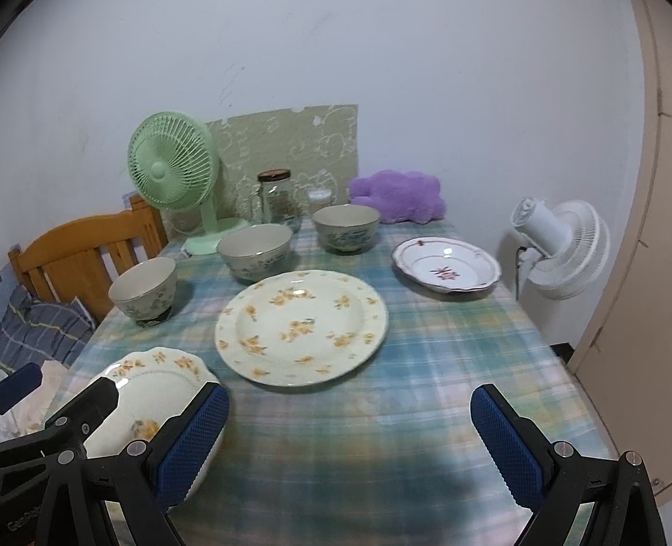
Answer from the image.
Prompt: What's the camera depth reading for point (573, 232)?
A) 0.55 metres
B) 0.26 metres
C) 1.16 metres
Response: A

Prompt: Can you estimate how far point (394, 126) is from point (543, 419)?
A) 0.66 metres
B) 0.43 metres
Response: A

Prompt: What's the depth to point (191, 241)?
A) 0.62 metres
B) 0.38 metres
C) 1.01 metres
Response: A

Prompt: Calculate the distance from point (573, 232) to point (152, 389).
A) 0.89 metres
B) 0.54 metres
Response: A

Prompt: what depth is point (318, 411) at
A) 0.50 metres
B) 0.26 metres
Response: B

Prompt: Quick one: depth of point (159, 93)?
A) 0.55 metres
B) 1.15 metres
Response: A

